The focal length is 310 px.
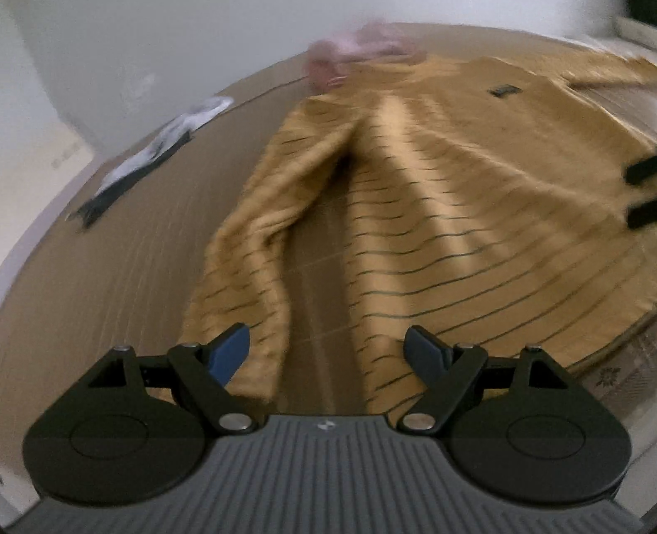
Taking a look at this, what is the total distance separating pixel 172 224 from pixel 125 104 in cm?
170.6

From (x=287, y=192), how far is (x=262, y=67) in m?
1.597

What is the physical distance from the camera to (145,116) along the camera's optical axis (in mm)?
1452

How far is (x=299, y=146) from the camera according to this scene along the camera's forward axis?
266mm

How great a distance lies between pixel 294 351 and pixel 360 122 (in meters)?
0.194

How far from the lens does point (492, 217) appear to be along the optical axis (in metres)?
0.172

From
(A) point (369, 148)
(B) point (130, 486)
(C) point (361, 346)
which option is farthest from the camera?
(A) point (369, 148)

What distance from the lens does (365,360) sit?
0.146m

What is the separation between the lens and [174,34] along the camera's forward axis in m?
1.177

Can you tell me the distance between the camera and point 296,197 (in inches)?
9.56

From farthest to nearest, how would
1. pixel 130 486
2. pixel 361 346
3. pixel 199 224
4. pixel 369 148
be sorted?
pixel 199 224 > pixel 369 148 > pixel 361 346 > pixel 130 486

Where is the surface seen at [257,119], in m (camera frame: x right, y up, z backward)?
(-0.135, 0.276, -0.529)

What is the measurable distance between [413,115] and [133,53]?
1.817 metres

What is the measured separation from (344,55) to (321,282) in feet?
1.334

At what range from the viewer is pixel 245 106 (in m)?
0.690

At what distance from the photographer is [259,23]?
1.238 metres

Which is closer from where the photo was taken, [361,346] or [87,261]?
[361,346]

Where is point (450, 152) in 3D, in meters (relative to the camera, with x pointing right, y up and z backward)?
(0.097, 0.090, -0.221)

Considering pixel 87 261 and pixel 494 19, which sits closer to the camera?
pixel 87 261

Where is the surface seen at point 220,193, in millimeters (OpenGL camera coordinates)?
(-128, 86, -345)

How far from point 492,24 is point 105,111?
246.3 cm

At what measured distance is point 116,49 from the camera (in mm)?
1126

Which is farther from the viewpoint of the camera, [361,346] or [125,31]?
[125,31]
